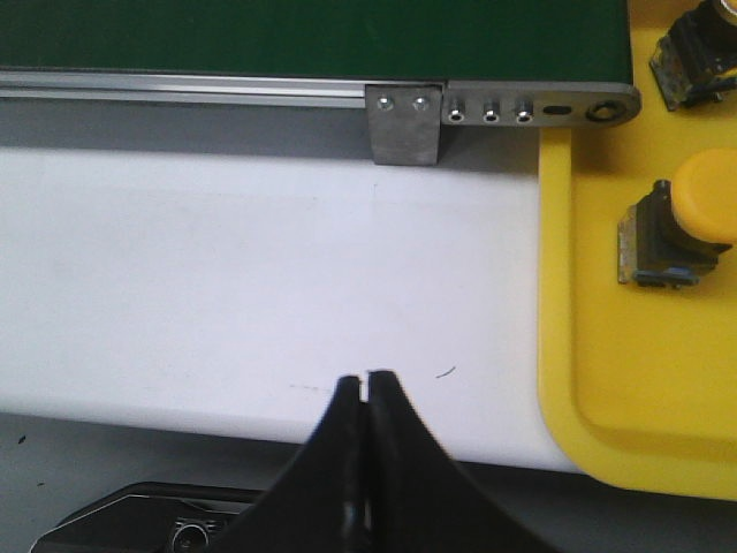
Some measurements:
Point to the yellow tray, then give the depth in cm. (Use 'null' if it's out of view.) (599, 381), 26.1 cm
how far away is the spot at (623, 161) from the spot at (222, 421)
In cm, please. about 23.9 cm
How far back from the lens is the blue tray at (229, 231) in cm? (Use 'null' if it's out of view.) null
